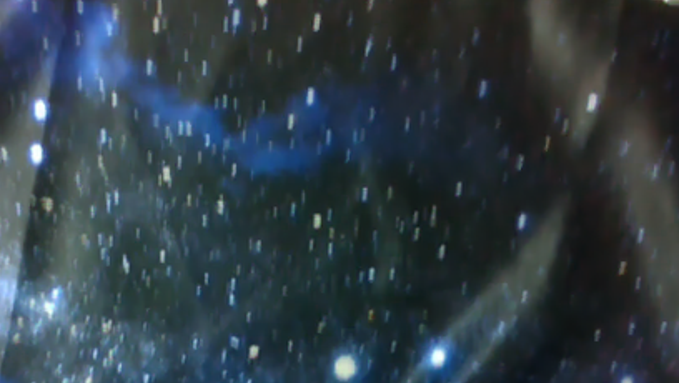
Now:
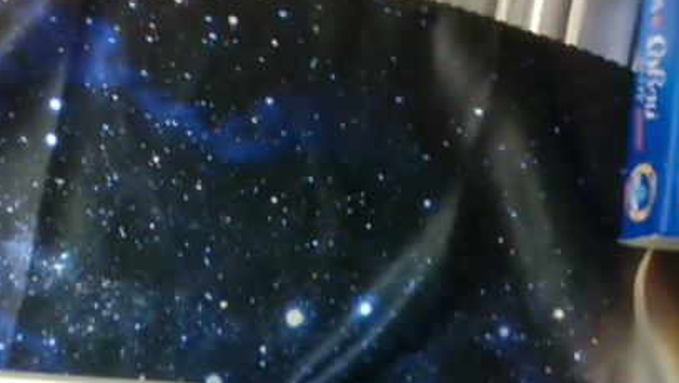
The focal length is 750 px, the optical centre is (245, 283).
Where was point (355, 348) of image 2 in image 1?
out of view
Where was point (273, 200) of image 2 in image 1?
[316, 220]
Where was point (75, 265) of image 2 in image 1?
[69, 304]
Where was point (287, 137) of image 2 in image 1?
[333, 141]
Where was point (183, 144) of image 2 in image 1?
[201, 152]
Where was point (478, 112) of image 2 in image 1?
[592, 103]
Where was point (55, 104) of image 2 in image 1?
[41, 109]
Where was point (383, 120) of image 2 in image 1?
[461, 116]
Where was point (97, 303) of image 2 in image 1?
[96, 351]
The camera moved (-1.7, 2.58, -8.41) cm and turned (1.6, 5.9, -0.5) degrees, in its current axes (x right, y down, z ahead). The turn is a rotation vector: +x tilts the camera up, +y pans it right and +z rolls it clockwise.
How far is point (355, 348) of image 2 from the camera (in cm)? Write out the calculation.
Match in image 1: out of view, so can't triangulate
Depth ≈ 39.3 cm
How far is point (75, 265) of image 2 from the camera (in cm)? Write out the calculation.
Match in image 1: (69, 304)
Lens distortion: small
With the camera's turn undone = (69, 304) rotated by (-1.6, -5.9, 0.5) degrees = (-15, 324)
Shift in x = -15 − 75 = -90 px
Pixels from centre = -15 − 245 = -260 px
Depth = (focal length × move right − pixels from centre × move ahead) ÷ shift = (750 × (-1.7) − (-260) × (-8.41)) ÷ (-90) = (-1275 − 2186.6) ÷ (-90) = -3461.6 ÷ (-90) = 38.5 cm
